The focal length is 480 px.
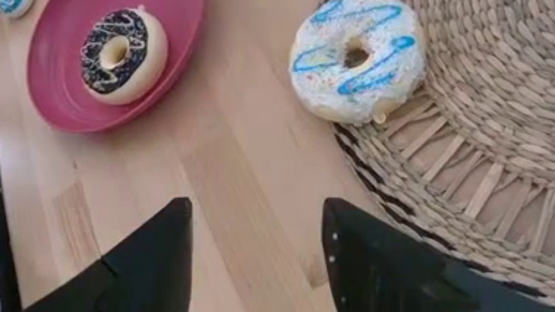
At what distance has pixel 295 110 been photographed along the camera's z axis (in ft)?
1.092

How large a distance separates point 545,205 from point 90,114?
337 millimetres

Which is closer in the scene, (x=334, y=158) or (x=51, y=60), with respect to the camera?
(x=334, y=158)

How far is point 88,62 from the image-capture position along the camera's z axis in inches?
15.26

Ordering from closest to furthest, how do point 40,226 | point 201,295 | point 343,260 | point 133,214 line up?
point 343,260 < point 201,295 < point 133,214 < point 40,226

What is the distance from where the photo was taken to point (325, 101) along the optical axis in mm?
288

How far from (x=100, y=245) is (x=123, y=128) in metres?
0.100

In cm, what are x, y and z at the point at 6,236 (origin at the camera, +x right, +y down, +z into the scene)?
(-25.1, 7.5, 41.1)

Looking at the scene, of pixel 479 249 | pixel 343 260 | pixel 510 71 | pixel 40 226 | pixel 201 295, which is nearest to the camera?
pixel 343 260

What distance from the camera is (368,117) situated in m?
0.287

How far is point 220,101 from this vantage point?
36.1 cm

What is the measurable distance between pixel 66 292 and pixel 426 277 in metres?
0.050

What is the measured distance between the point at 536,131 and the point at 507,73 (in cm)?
3.7

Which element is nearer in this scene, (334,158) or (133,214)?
(334,158)

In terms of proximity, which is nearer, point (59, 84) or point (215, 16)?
point (215, 16)

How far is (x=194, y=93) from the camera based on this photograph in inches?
14.72

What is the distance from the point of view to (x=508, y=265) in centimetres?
25.0

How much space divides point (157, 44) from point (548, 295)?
0.302 meters

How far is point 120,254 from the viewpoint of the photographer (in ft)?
0.239

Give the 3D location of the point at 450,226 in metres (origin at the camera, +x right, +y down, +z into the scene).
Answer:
(0.092, 0.038, 0.267)

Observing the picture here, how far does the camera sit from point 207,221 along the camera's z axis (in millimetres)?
335

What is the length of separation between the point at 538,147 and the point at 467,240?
0.062 metres

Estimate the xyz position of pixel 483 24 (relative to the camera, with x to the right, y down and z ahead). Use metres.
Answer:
(0.123, -0.079, 0.295)
